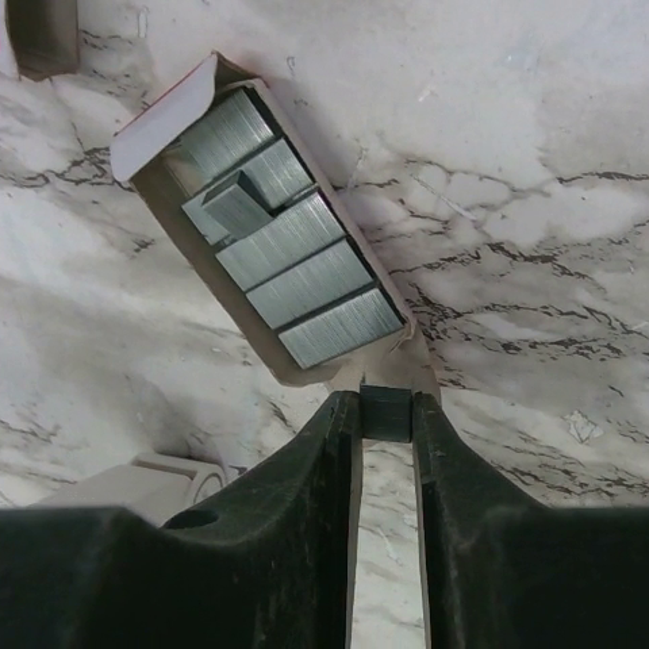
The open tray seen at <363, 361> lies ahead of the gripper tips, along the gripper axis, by 1.3 cm.
